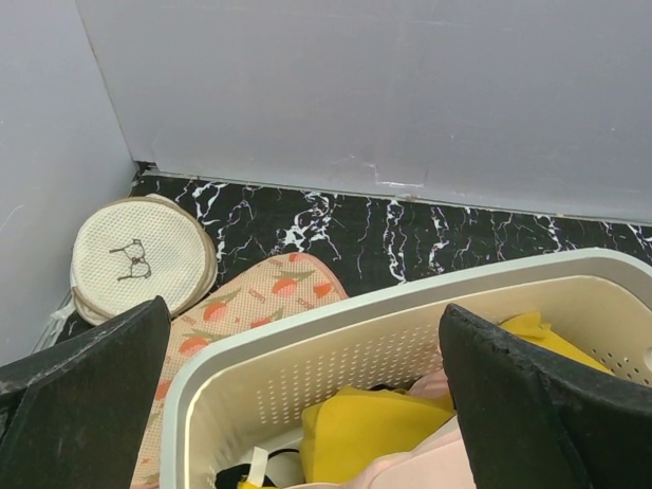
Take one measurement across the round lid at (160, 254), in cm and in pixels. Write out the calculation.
Real size ≈ 15.8 cm
Endpoints: (73, 259), (214, 252)
Size in the image = √((214 - 73)² + (259 - 252)²) = 141 px
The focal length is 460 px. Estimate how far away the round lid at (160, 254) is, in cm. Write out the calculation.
Distance from the camera = focal length × real size / size in the image = 460 × 15.8 / 141 = 51.5 cm
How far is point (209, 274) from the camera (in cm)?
54.2
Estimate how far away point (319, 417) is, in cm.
34.9
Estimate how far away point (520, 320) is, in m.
0.380
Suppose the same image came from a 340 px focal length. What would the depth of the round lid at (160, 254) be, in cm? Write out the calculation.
Distance from the camera = focal length × real size / size in the image = 340 × 15.8 / 141 = 38.1 cm
